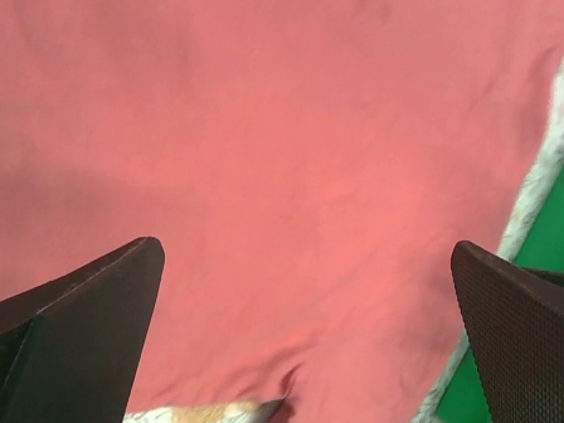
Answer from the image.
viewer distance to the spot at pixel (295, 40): 26 centimeters.
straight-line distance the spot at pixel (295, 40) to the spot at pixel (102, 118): 11 centimeters.
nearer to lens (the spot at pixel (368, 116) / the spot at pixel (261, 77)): The spot at pixel (261, 77).
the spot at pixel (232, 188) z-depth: 26 centimeters.
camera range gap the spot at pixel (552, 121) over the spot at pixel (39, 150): 31 centimeters.
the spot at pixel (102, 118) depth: 20 centimeters.
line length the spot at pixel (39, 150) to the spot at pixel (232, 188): 9 centimeters.
